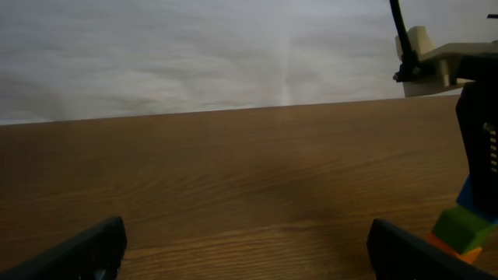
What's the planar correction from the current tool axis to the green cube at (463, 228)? 180mm right; 83mm down.
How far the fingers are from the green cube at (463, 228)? 216mm.
